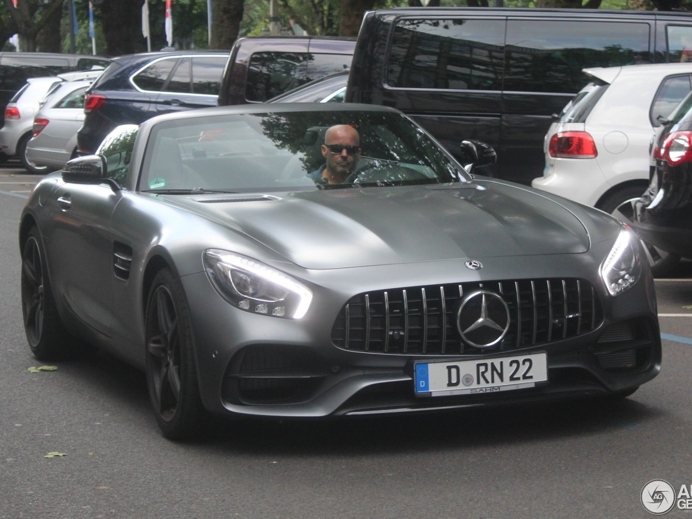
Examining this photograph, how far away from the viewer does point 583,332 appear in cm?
500

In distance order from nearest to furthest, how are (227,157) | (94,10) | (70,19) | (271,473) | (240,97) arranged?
1. (271,473)
2. (227,157)
3. (240,97)
4. (70,19)
5. (94,10)

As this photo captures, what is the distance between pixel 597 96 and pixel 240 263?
5.58m

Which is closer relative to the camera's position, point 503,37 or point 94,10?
point 503,37

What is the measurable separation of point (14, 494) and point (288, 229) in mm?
1475

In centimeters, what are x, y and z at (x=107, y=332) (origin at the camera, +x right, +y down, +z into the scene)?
(-114, 35, 604)

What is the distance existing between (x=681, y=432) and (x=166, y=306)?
2154 mm

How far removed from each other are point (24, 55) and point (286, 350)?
22345 mm

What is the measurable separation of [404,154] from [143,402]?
1.79 metres

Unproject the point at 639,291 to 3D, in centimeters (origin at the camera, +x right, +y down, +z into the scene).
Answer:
(121, 13, 521)

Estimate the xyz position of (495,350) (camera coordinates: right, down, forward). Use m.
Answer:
(0.57, 0.35, 4.83)

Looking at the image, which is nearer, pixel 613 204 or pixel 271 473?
pixel 271 473

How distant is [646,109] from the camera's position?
31.6 feet

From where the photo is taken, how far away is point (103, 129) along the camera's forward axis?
56.5 feet

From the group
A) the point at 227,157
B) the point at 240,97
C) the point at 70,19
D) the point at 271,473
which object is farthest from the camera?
the point at 70,19

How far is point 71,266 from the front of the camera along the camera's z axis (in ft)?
21.3

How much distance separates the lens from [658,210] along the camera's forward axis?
8.18m

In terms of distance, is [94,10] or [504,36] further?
[94,10]

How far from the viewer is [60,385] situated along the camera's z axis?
6.46 metres

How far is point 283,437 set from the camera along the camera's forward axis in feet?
17.1

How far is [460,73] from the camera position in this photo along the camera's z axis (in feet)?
37.5

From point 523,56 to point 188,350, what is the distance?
7.03 meters

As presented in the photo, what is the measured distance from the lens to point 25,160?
940 inches
